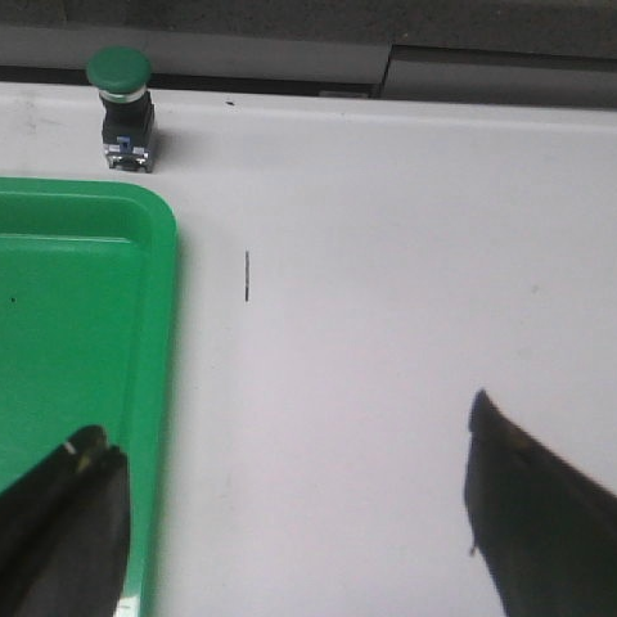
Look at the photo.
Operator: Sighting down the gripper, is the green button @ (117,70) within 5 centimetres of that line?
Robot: no
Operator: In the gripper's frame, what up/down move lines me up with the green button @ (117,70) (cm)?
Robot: 6.3 up
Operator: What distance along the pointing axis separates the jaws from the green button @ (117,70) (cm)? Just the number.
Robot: 30.1
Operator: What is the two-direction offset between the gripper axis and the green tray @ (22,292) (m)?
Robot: 0.156 to the left, 0.060 down
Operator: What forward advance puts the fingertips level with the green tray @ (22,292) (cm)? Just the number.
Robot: 25.1
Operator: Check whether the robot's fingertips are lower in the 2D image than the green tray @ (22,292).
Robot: yes
